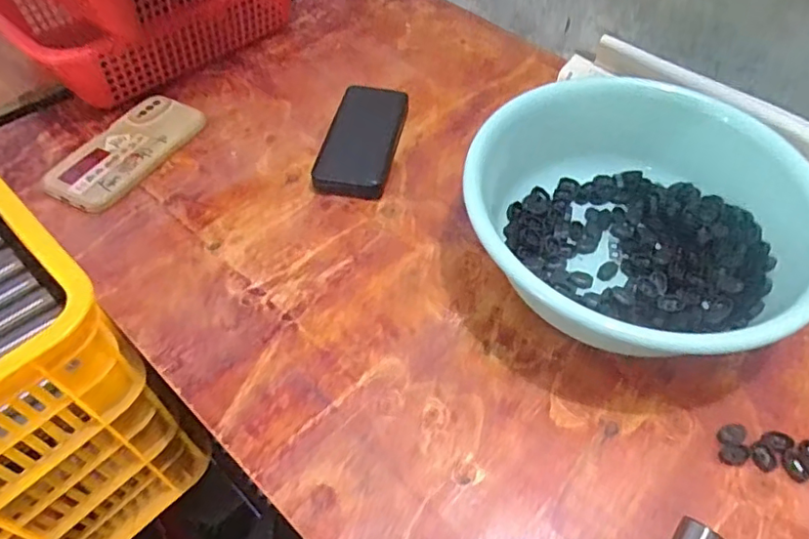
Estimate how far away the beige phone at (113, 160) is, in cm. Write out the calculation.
Opposite edges: (62, 201), (187, 104)
True span parallel to the image plane ≈ 16.9 cm
Span in pixels = √((187 − 62)² + (201 − 104)²) = 158 px
Focal length ≈ 580 px
Distance from the camera = focal length × true span ÷ span in pixels = 580 × 16.9 ÷ 158 = 62.0 cm
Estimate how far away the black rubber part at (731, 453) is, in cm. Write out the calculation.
Opposite edges: (717, 454), (749, 454)
True span parallel to the image plane ≈ 2.5 cm
Span in pixels = 749 − 717 = 32 px
Distance from the camera = focal length × true span ÷ span in pixels = 580 × 2.5 ÷ 32 = 45.3 cm
